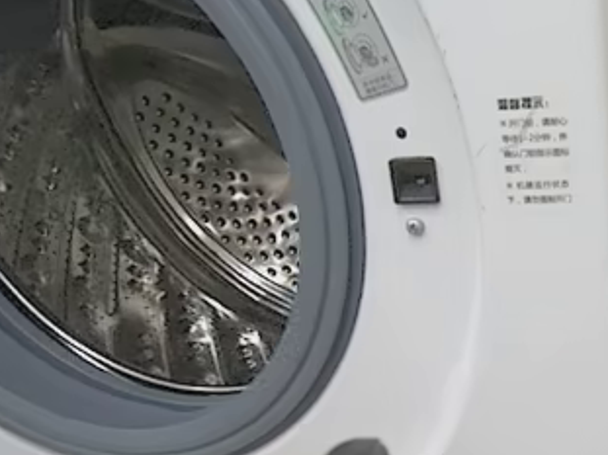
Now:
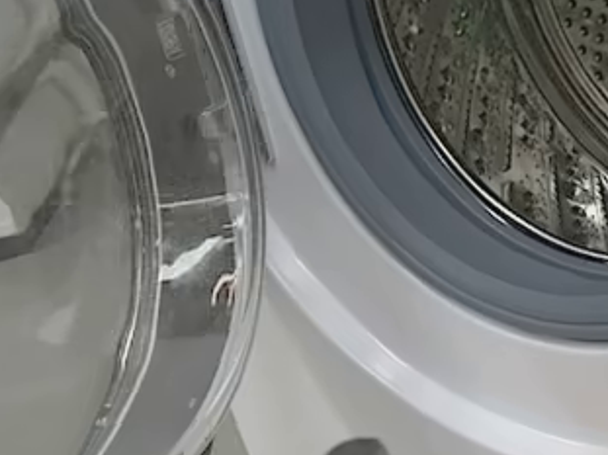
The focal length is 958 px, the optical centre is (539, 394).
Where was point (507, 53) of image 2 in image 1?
[109, 202]
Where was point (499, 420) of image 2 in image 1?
out of view
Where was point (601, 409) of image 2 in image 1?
out of view
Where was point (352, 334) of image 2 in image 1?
out of view
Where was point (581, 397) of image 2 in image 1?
out of view
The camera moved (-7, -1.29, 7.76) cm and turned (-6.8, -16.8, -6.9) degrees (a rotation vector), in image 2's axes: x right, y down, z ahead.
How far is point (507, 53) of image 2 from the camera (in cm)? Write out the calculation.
In image 1: (109, 202)
Lens distortion: small
Without the rotation = (109, 202) rotated by (6.8, 16.8, 6.9) degrees = (437, 68)
Disparity in x = 437 - 507 = -70 px
Pixels from centre = 437 - 539 = -102 px
Depth = (focal length * move right - pixels from centre * move ahead) / disparity = (958 * (-7) - (-102) * 7.76) / (-70) = (-6706 - (-791.52)) / (-70) = -5914.48 / (-70) = 84.5 cm
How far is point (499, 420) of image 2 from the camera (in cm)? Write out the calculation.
In image 1: out of view, so can't triangulate
Depth by eye: about 59.9 cm
